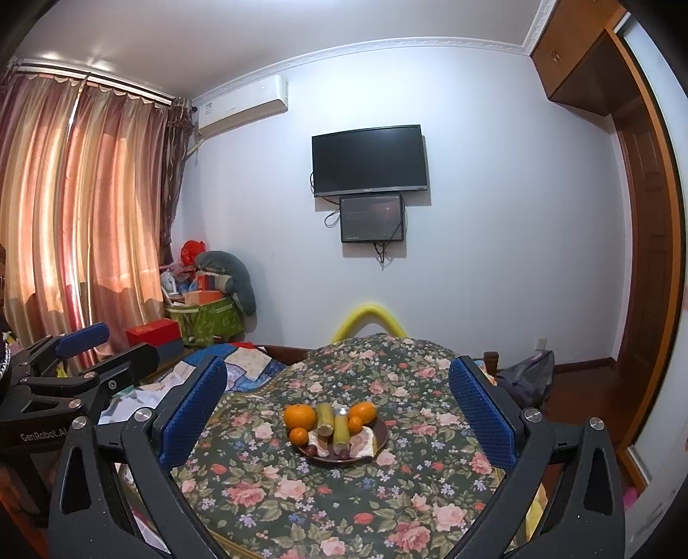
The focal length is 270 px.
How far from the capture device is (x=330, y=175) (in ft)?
5.294

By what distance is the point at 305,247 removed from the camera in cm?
182.1

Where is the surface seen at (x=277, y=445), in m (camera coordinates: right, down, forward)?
(-0.116, 0.319, 0.453)

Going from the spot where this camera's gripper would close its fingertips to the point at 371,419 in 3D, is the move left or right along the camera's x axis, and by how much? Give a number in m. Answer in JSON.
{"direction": "right", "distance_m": 0.073}

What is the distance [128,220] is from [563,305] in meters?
3.183

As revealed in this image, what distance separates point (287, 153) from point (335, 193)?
0.525 meters

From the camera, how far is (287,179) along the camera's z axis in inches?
70.15

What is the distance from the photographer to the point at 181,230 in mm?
2123

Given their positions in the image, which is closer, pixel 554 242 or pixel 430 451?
pixel 430 451

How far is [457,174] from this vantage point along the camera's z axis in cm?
145.0

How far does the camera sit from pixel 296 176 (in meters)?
1.758

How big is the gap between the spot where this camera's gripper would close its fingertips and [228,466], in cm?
43.0

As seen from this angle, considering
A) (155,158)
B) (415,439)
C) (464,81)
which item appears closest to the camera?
(415,439)

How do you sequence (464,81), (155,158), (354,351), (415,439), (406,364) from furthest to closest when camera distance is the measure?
(155,158)
(464,81)
(354,351)
(406,364)
(415,439)

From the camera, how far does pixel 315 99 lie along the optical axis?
63.52 inches

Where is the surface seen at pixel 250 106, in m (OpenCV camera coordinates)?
(-0.658, -1.362, 1.623)

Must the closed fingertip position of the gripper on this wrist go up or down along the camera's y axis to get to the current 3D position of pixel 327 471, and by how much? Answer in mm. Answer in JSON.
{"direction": "down", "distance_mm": 299}

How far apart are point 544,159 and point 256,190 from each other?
2.105 meters

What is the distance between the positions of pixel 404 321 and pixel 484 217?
85.9 centimetres

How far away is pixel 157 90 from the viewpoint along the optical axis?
1464 mm

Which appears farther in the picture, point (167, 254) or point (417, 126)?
point (167, 254)

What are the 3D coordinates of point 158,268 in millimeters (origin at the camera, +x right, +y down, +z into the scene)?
(-1381, -133, 1729)

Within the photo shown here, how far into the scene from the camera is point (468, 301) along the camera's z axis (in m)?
1.564

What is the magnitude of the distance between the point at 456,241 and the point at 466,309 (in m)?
0.448

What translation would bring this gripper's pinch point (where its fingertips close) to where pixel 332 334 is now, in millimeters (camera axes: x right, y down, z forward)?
(-30, 310, 1739)

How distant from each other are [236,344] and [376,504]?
117.9 centimetres

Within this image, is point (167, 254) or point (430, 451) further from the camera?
point (167, 254)
